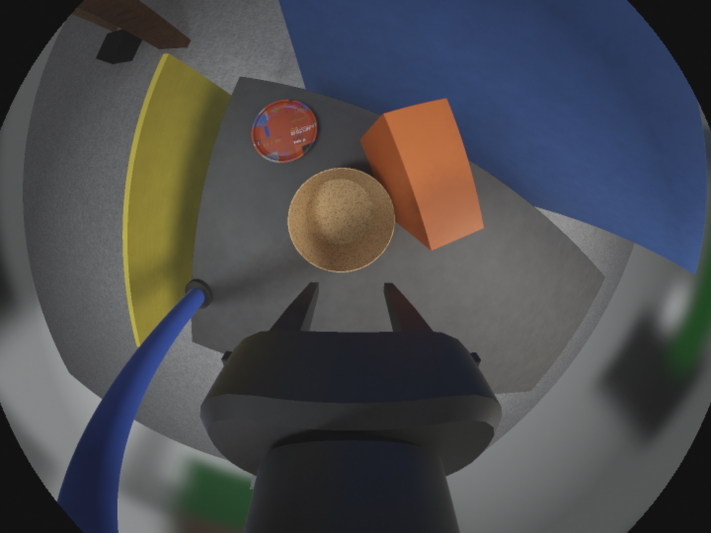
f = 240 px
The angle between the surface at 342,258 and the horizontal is 80 deg.
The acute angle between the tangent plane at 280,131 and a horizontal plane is 0 deg.
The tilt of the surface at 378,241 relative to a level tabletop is 80 deg.
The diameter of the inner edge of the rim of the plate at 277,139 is 0.14 m.
